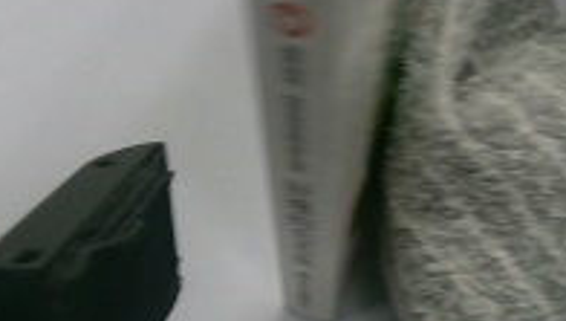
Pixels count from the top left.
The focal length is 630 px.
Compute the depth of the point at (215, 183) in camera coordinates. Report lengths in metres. Approximately 0.218 m
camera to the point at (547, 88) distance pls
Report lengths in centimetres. Approximately 15.7 cm
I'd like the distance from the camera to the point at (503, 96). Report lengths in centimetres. Approximately 15.8 cm
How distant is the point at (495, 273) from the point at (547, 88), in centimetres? Approximately 5.0 cm
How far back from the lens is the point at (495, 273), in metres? Approximately 0.159 m
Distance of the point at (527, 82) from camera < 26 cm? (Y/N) Y
